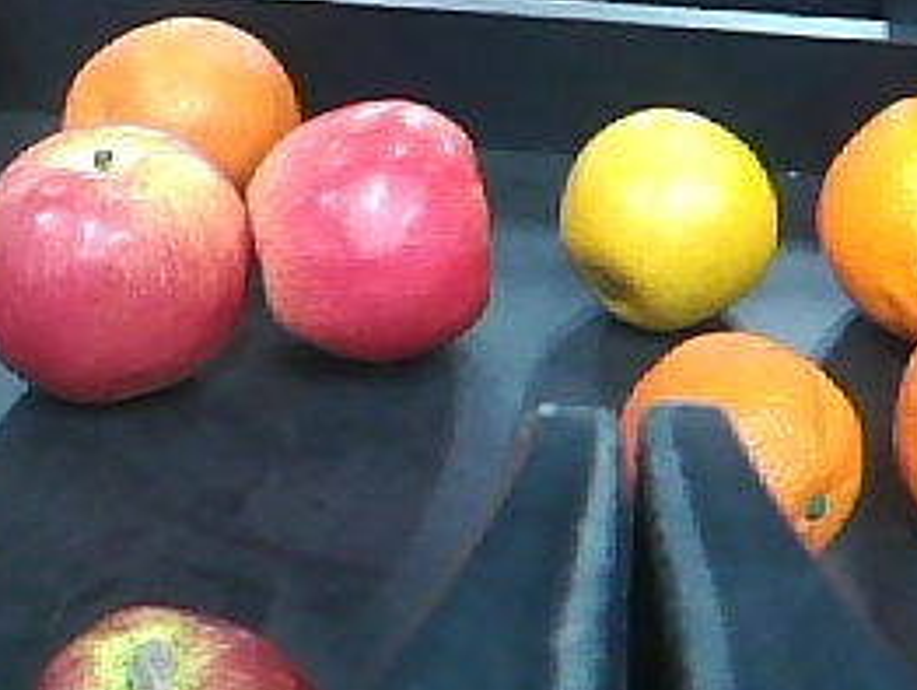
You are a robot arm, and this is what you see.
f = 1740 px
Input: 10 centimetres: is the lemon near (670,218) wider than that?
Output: no
